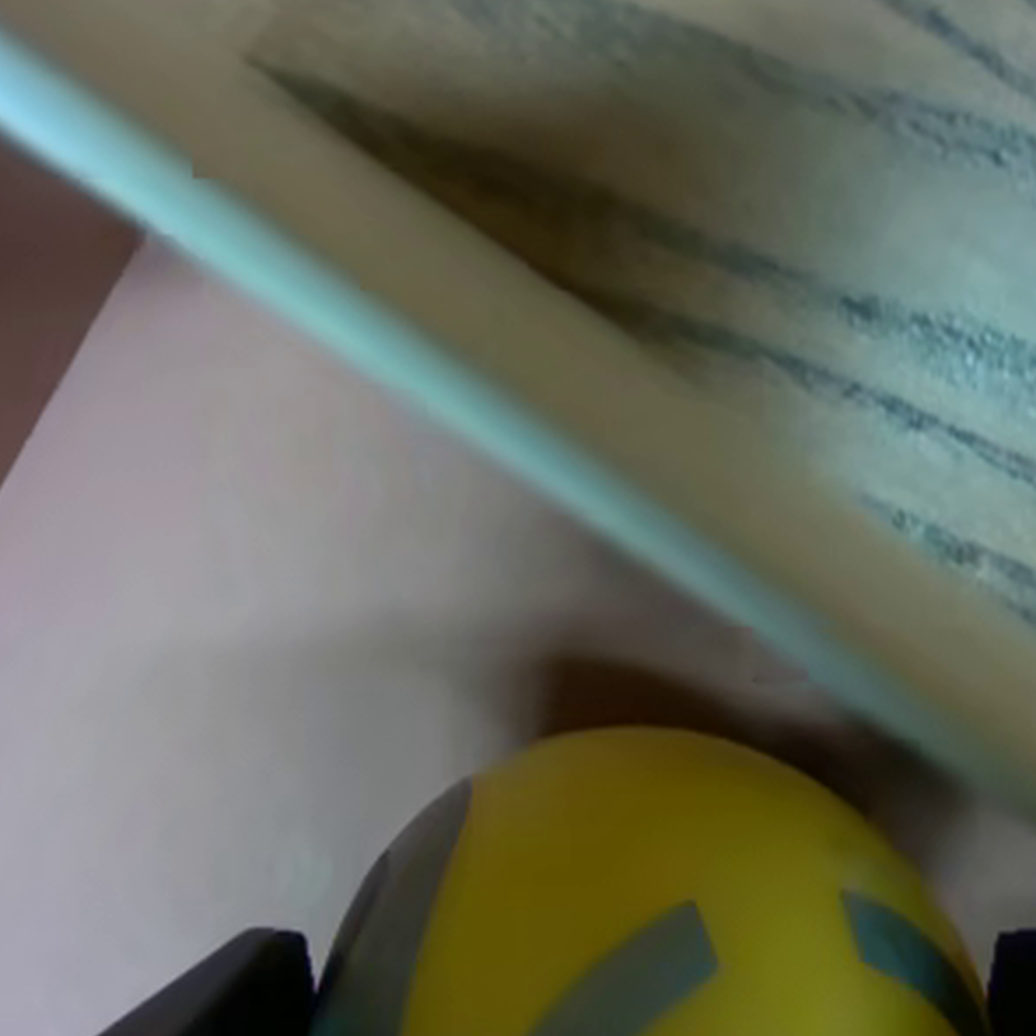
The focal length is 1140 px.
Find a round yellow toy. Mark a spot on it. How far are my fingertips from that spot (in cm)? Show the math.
Where the fingertips would meet: at (628, 997), depth: about 9.5 cm
Round yellow toy: at (652, 1006), depth: about 7.8 cm
Ahead = object depth - fingertip depth = 7.8 - 9.5 = -1.7 cm
Right of the fingertips: about 0.2 cm
Down from the fingertips: about -0.6 cm
Straight-line distance = sqrt(ahead^2 + right^2 + down^2) = sqrt((-1.7)^2 + 0.2^2 + (-0.6)^2) = 1.8 cm
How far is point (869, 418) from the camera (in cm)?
12.0
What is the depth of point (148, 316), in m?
0.12
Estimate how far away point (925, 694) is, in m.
0.12
